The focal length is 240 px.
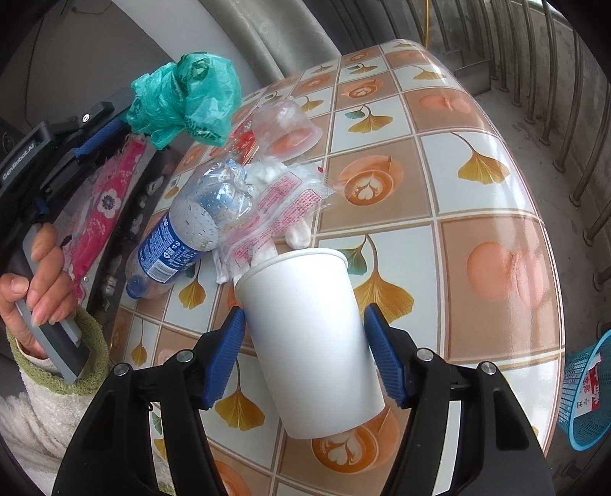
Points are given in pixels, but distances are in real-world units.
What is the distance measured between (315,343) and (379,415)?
7.3 centimetres

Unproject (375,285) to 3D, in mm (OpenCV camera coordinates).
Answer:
(49, 22, 153)

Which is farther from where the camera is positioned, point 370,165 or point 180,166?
point 180,166

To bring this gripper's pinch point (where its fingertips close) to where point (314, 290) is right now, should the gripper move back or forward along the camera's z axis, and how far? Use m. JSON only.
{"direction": "back", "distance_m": 0.026}

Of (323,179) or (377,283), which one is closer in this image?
(377,283)

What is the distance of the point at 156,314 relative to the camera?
261 mm

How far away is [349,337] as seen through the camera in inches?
3.94

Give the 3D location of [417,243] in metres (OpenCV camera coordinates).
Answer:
(0.079, -0.006, 0.149)

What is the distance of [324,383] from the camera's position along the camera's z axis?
0.090 meters

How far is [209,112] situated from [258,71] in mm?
888

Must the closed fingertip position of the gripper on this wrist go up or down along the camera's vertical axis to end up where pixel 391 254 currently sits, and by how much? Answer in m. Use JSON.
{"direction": "up", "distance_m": 0.035}

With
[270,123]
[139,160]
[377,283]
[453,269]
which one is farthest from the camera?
[139,160]

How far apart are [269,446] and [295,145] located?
0.997ft

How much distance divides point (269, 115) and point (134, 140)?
2.364 m

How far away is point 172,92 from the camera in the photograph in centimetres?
10.0

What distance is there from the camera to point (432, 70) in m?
0.232

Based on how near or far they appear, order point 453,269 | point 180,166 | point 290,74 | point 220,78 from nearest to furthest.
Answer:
point 220,78 < point 453,269 < point 180,166 < point 290,74

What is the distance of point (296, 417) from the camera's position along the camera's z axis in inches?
3.51

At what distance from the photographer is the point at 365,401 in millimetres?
89

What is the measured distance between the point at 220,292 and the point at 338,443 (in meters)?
0.173

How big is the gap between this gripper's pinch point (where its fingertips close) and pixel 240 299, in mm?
38

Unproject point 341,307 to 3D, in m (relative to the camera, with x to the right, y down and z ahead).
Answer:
(0.018, 0.025, 0.105)

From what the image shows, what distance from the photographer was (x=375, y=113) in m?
0.238

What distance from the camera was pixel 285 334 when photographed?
0.099 m

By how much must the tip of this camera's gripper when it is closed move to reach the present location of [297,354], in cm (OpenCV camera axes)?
(-0.4, 0.8, -3.4)

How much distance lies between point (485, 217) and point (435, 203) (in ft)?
0.134

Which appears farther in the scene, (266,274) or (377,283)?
(377,283)
